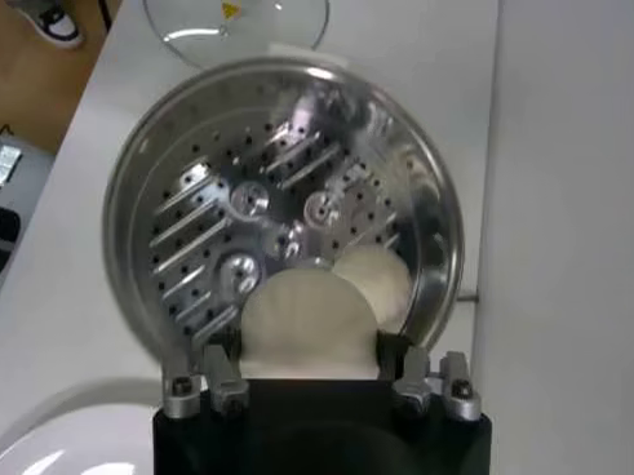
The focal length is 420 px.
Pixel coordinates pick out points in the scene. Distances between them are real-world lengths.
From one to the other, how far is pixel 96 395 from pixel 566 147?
625 mm

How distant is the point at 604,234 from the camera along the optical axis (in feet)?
1.457

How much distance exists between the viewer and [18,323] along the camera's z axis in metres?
0.467

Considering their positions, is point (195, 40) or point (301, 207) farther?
point (195, 40)

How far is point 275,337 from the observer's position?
0.212 metres

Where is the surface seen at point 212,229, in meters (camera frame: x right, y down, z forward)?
(-0.100, -0.008, 0.396)

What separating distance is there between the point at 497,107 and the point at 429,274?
1.427ft

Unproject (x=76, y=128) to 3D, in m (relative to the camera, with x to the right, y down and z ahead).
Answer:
(-0.323, -0.146, 0.544)

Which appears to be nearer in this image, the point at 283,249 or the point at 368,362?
the point at 368,362

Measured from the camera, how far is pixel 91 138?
0.544 m

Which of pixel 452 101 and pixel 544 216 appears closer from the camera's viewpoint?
pixel 544 216

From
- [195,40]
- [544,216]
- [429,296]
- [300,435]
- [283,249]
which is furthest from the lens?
[195,40]

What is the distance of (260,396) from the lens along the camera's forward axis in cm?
15.5

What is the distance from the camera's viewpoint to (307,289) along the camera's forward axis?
222 mm

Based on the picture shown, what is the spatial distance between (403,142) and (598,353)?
0.273 metres

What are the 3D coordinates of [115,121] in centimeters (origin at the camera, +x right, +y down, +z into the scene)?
(-27.5, -15.8, 55.7)

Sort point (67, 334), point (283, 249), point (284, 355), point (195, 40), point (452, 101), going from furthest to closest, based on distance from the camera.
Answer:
1. point (452, 101)
2. point (195, 40)
3. point (67, 334)
4. point (283, 249)
5. point (284, 355)

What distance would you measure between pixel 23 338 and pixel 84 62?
1.220m

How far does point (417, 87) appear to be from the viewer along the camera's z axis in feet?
2.209

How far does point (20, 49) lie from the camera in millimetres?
1320

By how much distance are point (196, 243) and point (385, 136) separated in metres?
0.207

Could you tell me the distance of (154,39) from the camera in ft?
1.977

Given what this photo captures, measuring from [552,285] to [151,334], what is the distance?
0.432 meters
